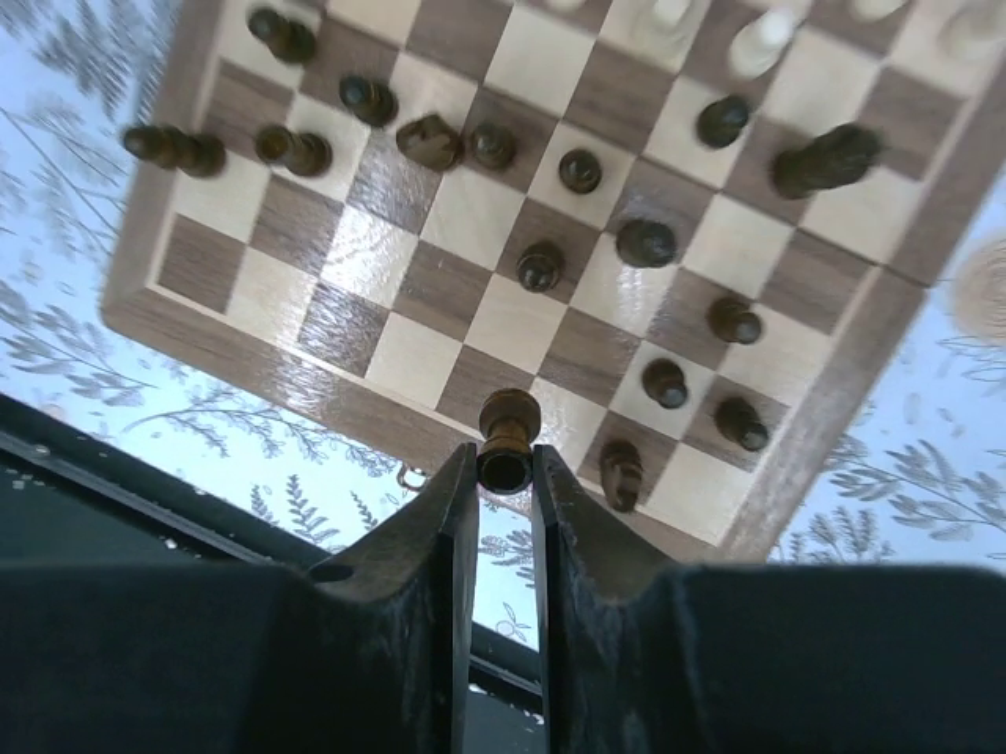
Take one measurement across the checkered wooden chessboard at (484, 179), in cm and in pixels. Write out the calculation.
Real size ≈ 28.6 cm
Opposite edges: (166, 91), (917, 301)
Size in the image = √((917 - 166)² + (301 - 91)²) = 780 px
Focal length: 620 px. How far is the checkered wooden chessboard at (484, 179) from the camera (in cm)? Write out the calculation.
Distance = focal length · real size / size in the image = 620 · 28.6 / 780 = 22.7 cm
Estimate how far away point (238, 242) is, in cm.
23.7
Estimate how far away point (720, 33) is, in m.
0.206
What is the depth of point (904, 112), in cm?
20.6
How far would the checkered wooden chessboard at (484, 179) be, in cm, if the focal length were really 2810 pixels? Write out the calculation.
Distance = focal length · real size / size in the image = 2810 · 28.6 / 780 = 103.0 cm
